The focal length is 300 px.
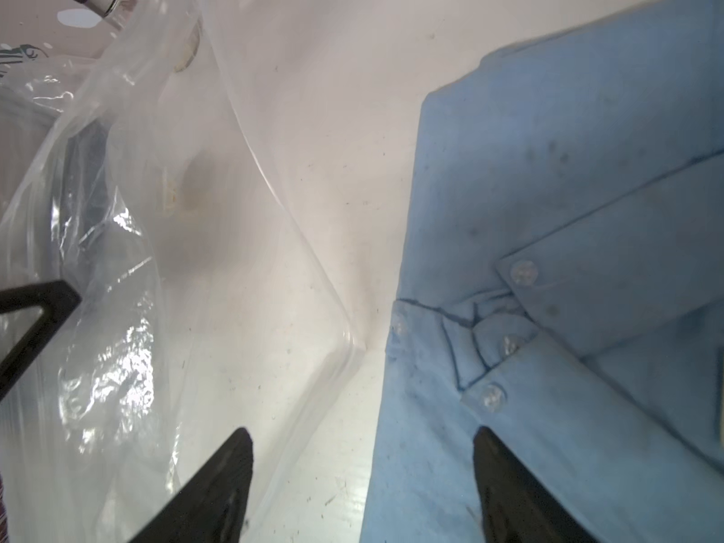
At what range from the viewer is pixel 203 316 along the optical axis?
0.284 meters

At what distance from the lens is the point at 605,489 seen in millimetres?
122

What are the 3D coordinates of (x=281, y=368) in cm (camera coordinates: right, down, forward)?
(-6.2, 6.9, 23.1)

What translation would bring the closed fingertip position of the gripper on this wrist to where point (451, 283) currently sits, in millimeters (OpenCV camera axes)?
(50, -44, 72)

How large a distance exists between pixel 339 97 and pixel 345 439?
0.757 ft

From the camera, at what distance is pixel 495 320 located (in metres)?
0.150

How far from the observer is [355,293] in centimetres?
20.7

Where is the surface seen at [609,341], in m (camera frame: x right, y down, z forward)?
(0.104, 0.028, 0.130)

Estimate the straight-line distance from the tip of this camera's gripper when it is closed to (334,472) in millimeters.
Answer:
127

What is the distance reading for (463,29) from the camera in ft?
0.635

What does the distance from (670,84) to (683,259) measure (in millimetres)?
71

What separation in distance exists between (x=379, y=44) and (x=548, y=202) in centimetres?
16.4

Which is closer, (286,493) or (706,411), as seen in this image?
(706,411)

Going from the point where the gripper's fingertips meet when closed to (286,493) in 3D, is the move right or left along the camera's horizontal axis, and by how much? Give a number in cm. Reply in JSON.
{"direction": "left", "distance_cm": 5.2}

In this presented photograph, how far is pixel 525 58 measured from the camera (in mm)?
166

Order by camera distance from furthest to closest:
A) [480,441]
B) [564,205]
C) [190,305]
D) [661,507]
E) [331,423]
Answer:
1. [190,305]
2. [331,423]
3. [564,205]
4. [661,507]
5. [480,441]

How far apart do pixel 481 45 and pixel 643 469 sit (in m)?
0.213

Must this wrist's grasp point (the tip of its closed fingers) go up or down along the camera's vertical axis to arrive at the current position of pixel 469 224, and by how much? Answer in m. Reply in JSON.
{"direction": "up", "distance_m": 0.074}

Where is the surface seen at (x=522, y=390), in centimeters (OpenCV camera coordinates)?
(7.2, 5.0, 13.9)

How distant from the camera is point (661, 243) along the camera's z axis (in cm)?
12.8

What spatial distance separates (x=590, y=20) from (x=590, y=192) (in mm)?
90

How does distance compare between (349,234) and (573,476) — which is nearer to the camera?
(573,476)

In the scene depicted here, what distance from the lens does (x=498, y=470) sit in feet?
0.260

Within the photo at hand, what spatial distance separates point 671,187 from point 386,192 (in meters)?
0.137

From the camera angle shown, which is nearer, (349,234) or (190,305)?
(349,234)

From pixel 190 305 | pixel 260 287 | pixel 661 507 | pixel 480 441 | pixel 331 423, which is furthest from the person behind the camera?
pixel 190 305

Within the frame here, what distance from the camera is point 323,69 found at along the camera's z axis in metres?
0.248
